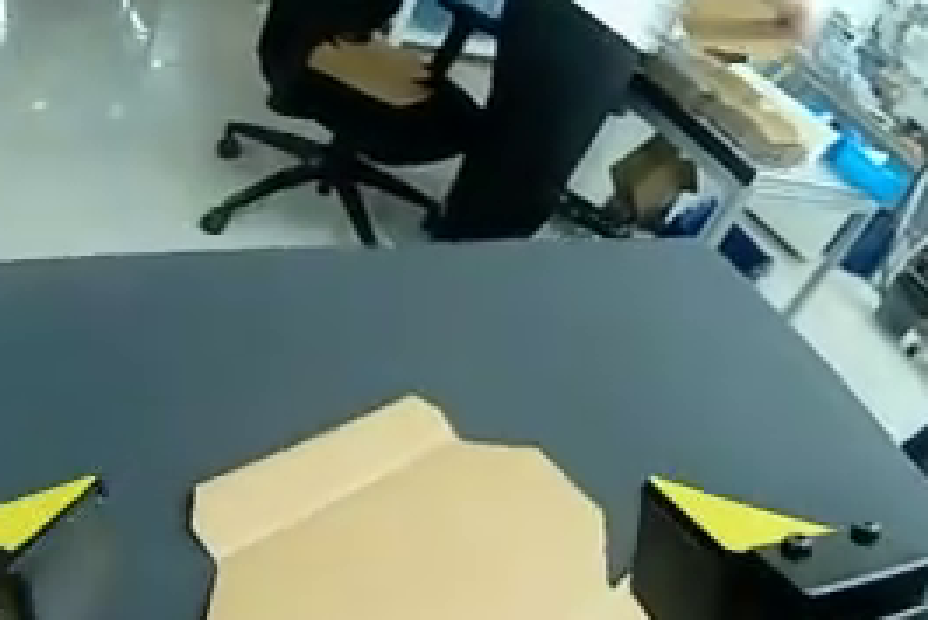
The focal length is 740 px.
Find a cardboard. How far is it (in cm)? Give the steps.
Pixel: (383, 71)
Endpoints: (316, 49), (429, 87)
Size in pixels = √((429 − 316)² + (87 − 49)²) = 119 px
Physical size ≈ 29.0 cm
Depth = focal length × physical size / size in pixels = 740 × 29.0 / 119 = 180.3 cm
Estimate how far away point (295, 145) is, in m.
1.989
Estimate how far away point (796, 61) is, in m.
3.930
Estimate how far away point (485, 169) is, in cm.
144.2
